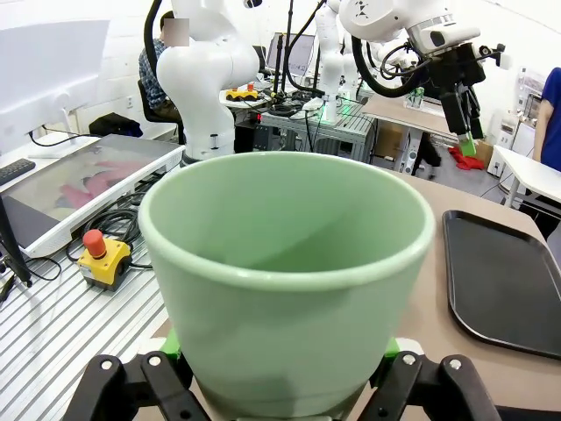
Of the tumbler at (286,281) and the spot at pixel (526,254), the one sitting further away is the spot at pixel (526,254).
The spot at pixel (524,85) appears at a camera distance of 3.38 meters.
Measured from the camera, the spot at pixel (362,229) is 0.12 meters away.
The estimated distance from the spot at pixel (362,229) to the tumbler at (286,281) is 0.07 meters.
From where the picture was taken, the spot at pixel (81,401) is about 0.07 meters away.
The z-distance from the camera to the spot at pixel (514,71) is 3.44 meters.
Looking through the camera, the spot at pixel (514,27) is about 3.11 meters away.
